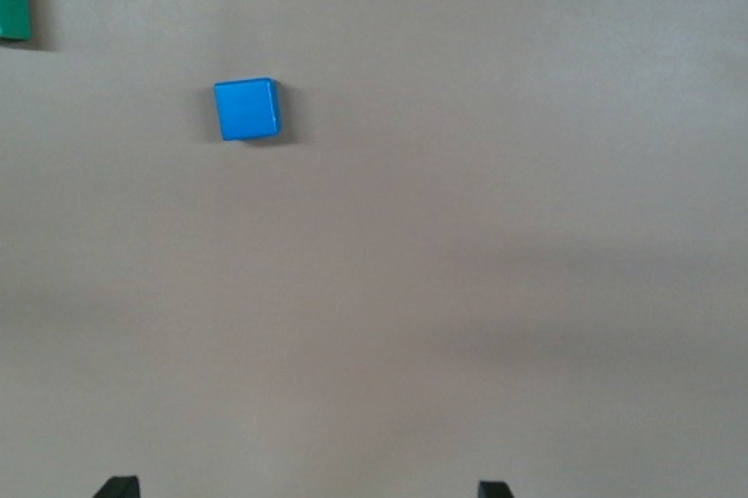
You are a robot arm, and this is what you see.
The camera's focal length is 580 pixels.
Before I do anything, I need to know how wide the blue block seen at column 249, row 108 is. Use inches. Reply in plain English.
The blue block seen at column 249, row 108 is roughly 2.1 in across.
